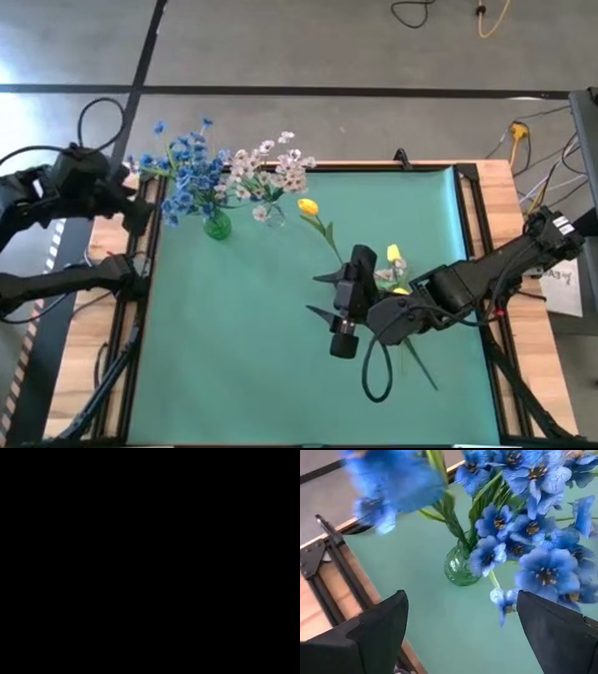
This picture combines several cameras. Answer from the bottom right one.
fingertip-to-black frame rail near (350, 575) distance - 33.8 cm
